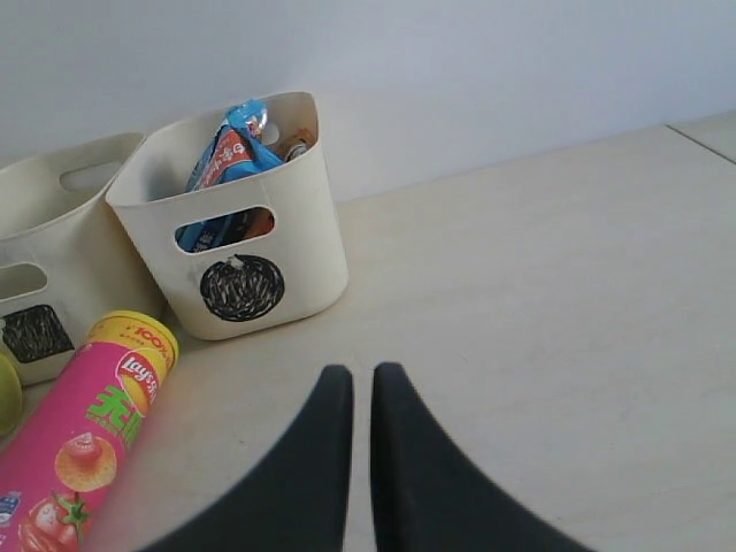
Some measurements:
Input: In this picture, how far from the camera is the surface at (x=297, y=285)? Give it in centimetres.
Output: Approx. 46.9 centimetres.
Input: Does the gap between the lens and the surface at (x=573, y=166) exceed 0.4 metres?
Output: Yes.
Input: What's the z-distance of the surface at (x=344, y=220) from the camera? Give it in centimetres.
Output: Approx. 64.9 centimetres.
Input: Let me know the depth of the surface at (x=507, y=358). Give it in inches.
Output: Approx. 15.5 inches.
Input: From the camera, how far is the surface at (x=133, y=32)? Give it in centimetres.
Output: Approx. 58.3 centimetres.
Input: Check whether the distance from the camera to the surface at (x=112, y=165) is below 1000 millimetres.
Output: Yes.
